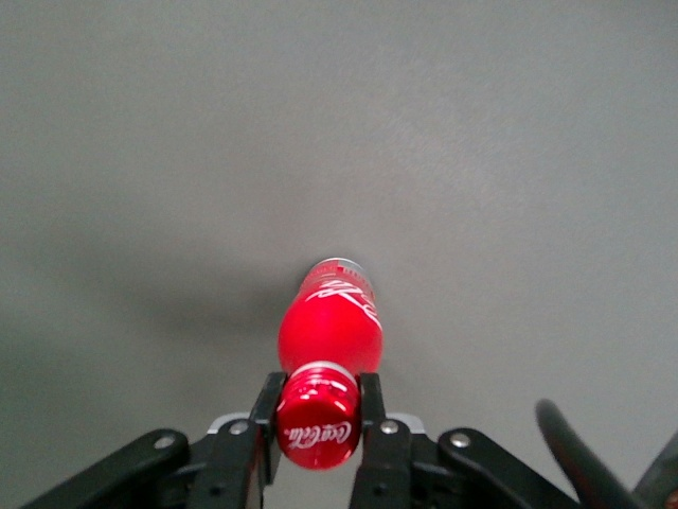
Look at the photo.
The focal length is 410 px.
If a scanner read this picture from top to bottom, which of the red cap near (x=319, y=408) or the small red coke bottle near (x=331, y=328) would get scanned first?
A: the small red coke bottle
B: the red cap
A
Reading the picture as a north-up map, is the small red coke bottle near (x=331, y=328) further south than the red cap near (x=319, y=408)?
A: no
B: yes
A
